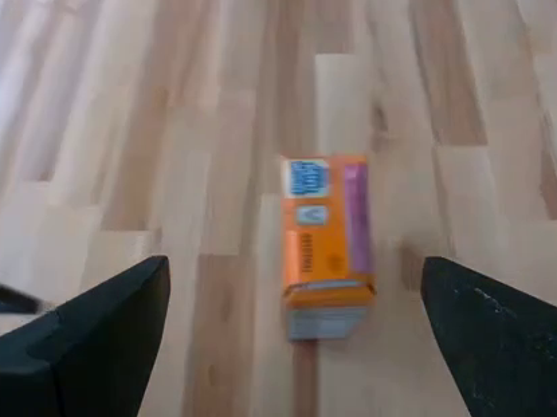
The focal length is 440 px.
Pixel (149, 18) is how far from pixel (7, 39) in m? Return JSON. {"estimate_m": 0.155}
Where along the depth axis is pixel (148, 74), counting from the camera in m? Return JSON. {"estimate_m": 0.405}
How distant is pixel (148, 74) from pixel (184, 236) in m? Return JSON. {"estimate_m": 0.174}
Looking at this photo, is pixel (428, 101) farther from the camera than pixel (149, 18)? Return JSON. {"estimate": false}
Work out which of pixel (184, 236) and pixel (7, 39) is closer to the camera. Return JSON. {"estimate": "pixel (184, 236)"}
